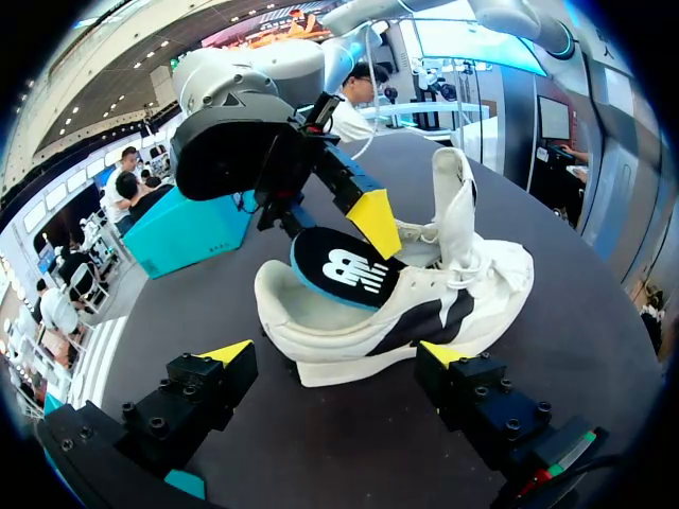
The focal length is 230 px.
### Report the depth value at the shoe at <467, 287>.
I'd estimate 15.6 centimetres.

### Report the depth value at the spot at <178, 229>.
I'd estimate 37.1 centimetres.

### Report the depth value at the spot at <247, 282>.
I'd estimate 33.9 centimetres.

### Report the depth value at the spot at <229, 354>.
I'd estimate 7.7 centimetres.

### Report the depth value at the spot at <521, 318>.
I'd estimate 18.4 centimetres.

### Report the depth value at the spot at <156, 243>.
I'd estimate 37.8 centimetres.

